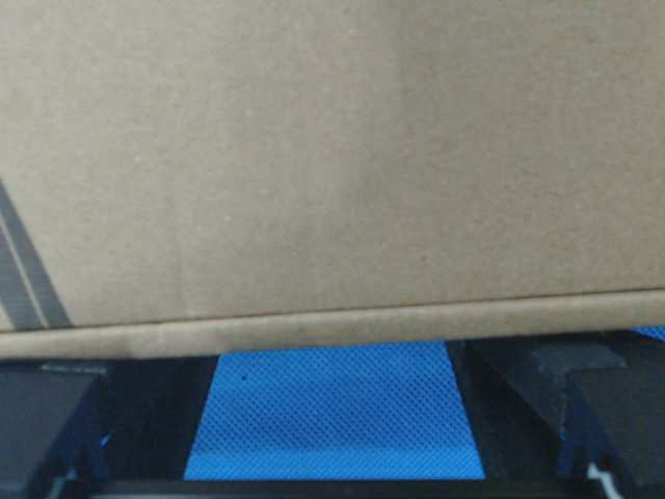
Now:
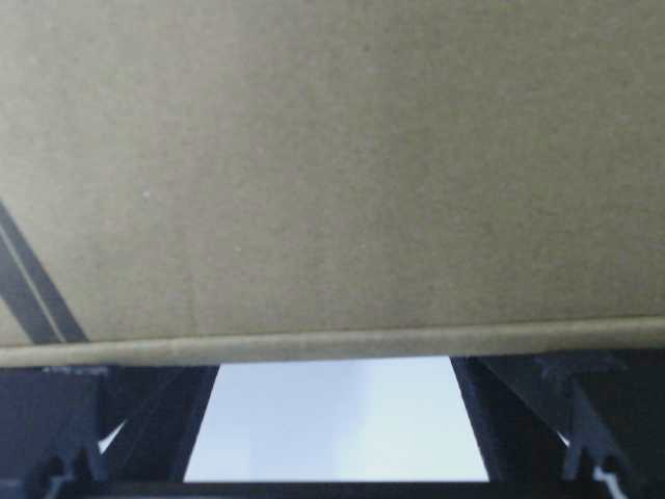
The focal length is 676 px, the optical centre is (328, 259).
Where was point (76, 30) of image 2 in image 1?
out of view
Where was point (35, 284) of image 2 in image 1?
moved
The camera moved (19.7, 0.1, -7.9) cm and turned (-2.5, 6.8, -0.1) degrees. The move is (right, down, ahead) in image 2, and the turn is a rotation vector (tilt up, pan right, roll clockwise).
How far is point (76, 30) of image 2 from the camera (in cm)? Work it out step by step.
In image 1: out of view, so can't triangulate
Estimated depth ≈ 7.5 cm
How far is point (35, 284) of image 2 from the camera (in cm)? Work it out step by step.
In image 1: it moved, so can't triangulate
Estimated depth ≈ 9.2 cm
